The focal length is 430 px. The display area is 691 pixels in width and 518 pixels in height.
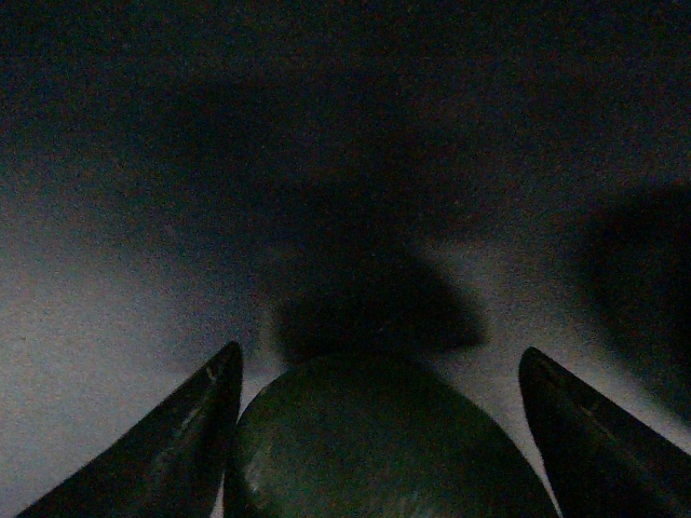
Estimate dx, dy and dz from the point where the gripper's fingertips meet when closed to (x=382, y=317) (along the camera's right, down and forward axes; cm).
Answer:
(0.2, -0.9, 1.1)

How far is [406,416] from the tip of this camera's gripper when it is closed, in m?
0.02

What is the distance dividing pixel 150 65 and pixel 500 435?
0.353ft

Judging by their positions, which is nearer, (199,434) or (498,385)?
(199,434)

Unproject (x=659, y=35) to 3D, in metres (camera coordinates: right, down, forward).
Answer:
(0.068, -0.050, 0.093)

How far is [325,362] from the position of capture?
9.4cm

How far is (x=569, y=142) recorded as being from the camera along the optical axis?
3.93 inches

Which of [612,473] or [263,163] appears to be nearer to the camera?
[612,473]

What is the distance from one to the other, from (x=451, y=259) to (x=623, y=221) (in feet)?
0.14

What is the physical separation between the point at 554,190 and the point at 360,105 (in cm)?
5.1

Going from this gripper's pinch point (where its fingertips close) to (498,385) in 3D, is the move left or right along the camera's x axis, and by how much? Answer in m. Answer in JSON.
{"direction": "right", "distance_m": 0.034}

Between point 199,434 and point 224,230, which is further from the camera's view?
point 224,230

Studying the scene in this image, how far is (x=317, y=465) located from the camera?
0.233 ft

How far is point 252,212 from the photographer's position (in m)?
0.10

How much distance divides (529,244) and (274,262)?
64 mm

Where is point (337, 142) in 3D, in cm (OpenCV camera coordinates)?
(-0.2, -2.8, 10.1)

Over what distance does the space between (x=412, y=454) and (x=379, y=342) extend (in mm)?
42

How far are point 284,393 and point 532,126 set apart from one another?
0.266 ft

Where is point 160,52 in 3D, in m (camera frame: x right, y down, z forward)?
(-0.041, -0.047, 0.095)

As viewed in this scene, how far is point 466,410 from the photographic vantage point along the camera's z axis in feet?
0.28

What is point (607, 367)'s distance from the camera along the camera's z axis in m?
0.11

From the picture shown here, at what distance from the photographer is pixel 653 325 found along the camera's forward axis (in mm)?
108

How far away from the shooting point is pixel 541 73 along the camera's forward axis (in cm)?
9.5

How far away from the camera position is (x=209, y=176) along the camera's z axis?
0.10 meters
